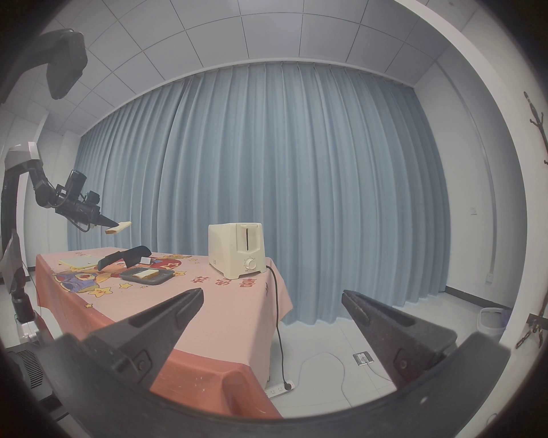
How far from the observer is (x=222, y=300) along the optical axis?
27.5cm

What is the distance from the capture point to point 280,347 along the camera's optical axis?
2.785 feet

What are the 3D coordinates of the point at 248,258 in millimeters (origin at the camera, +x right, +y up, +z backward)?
(-72, -114, -419)

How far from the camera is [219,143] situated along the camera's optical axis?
3.954ft

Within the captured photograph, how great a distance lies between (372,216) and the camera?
1.14m

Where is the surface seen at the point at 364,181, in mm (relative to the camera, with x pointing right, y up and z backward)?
(785, 324, -1151)

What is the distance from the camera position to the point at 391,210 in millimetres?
1120

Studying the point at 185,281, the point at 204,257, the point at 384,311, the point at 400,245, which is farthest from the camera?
the point at 400,245

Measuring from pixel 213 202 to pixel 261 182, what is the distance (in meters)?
0.43

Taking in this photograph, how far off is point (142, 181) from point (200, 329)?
177.5 cm

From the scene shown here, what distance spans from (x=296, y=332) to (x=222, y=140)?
1.76 meters

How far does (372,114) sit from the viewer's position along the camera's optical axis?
3.827 ft

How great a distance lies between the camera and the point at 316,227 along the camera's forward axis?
115.3cm

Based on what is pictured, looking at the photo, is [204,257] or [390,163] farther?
[390,163]

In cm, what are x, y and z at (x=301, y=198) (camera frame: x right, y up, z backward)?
(22.4, 16.1, -117.8)

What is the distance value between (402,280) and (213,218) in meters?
1.84

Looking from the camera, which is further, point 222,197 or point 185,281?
point 222,197

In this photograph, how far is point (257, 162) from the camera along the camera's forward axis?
1196mm

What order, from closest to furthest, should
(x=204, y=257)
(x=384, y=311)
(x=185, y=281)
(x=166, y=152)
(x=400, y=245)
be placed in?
(x=384, y=311), (x=185, y=281), (x=204, y=257), (x=400, y=245), (x=166, y=152)

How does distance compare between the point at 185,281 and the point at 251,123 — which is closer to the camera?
the point at 185,281

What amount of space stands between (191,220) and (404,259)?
6.602 feet

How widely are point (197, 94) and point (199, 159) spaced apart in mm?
884

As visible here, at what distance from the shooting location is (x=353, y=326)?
1.01 meters
